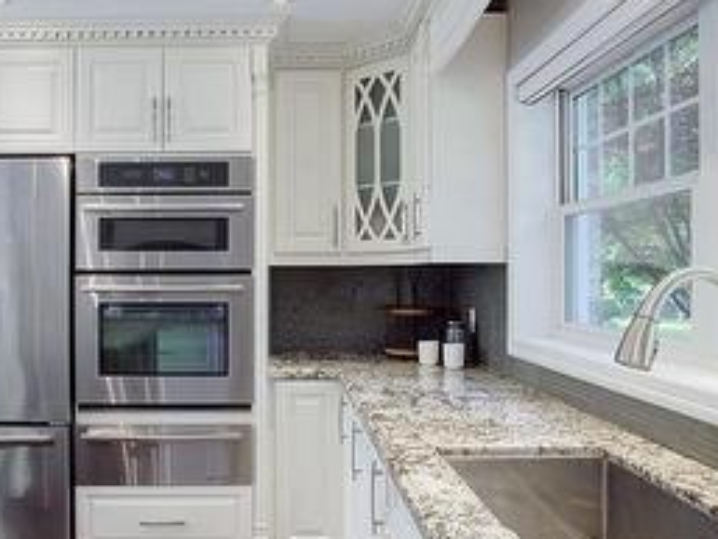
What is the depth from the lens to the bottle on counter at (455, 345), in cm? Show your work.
Edges: (455, 320), (453, 370)
Real size parallel to the image plane: about 21.9 cm
Size in the image = sqrt((455 - 453)^2 + (370 - 320)^2) = 50 px
Focal length: about 730 px
Distance from the camera = focal length * real size / size in the image = 730 * 21.9 / 50 = 319.7 cm
